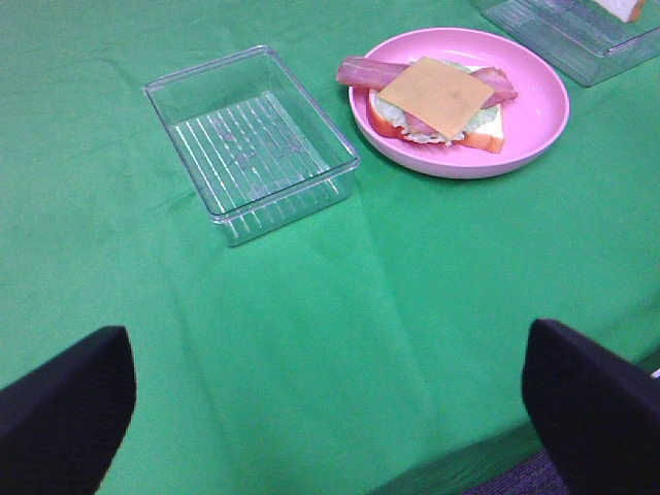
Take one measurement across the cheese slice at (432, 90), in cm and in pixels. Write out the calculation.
True span ≈ 8.4 cm
Edges: (402, 72), (472, 114)
Span in the image = √((472 − 402)² + (114 − 72)²) = 82 px
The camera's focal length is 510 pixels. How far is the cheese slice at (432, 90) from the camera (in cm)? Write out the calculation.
Depth = focal length × true span / span in the image = 510 × 8.4 / 82 = 52.2 cm
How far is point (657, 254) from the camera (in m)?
0.420
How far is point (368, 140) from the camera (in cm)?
50.4
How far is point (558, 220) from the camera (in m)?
0.442
